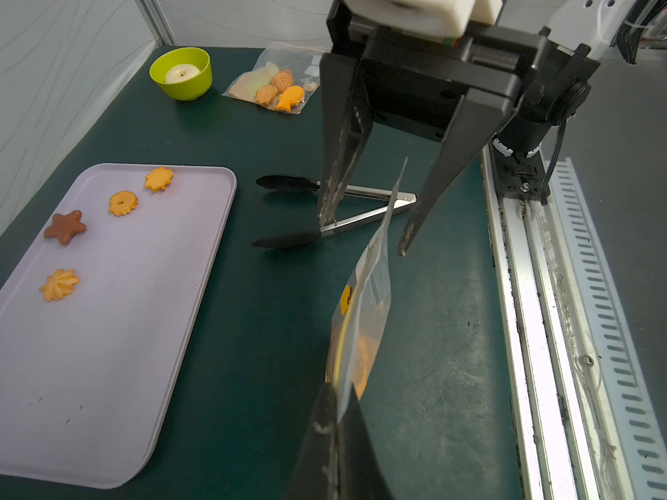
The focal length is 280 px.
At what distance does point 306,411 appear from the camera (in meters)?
0.296

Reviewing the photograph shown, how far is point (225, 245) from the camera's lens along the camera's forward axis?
39.2cm

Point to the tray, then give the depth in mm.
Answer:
[113,367], 325 mm

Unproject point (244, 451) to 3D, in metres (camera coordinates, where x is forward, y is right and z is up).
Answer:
(0.284, -0.088, -0.186)

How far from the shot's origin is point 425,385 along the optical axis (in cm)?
30.0

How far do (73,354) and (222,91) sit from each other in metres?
0.473

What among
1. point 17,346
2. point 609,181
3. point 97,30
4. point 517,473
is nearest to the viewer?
point 517,473

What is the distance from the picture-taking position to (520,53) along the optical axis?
12.1 cm

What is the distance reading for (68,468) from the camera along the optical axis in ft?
0.934

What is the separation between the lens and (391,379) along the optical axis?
0.304 m

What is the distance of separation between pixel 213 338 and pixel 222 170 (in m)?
0.245

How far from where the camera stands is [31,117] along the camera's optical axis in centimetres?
45.6

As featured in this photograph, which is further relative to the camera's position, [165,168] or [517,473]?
[165,168]

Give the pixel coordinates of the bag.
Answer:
(365,303)

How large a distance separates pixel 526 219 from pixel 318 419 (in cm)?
41.9

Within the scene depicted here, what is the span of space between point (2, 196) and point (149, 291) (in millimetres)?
309

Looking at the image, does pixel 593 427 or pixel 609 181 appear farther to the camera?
pixel 609 181

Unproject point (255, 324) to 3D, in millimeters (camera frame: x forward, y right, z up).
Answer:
(339, -94, -83)

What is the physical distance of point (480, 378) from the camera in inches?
11.84
